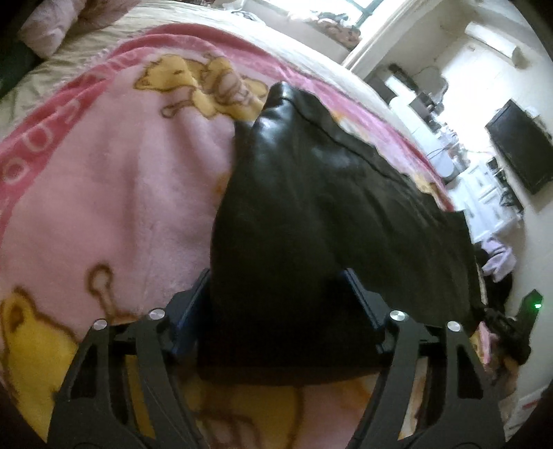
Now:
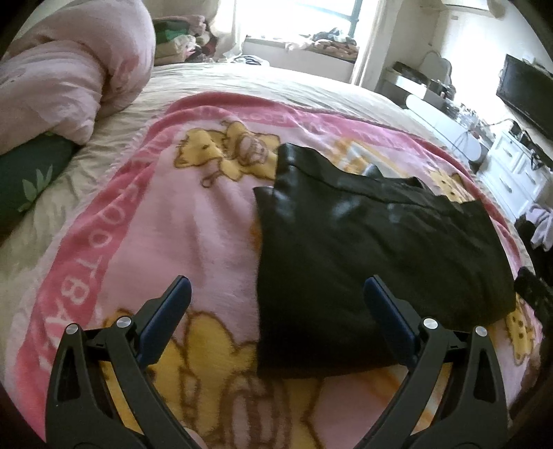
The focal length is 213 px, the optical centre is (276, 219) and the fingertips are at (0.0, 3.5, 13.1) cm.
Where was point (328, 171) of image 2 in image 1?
[328, 122]
